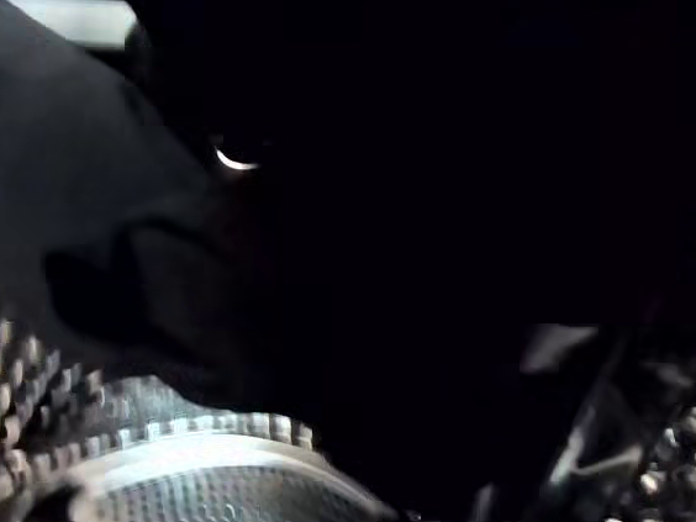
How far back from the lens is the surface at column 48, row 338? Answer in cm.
Roughly 8.5 cm.

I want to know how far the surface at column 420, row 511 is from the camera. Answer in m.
Somewhere near 0.069 m.

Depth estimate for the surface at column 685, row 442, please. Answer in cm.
The depth is 4.1 cm.

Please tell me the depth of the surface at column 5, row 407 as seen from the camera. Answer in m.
About 0.049 m.

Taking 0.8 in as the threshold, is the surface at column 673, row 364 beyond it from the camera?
yes

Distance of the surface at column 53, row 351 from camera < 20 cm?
yes

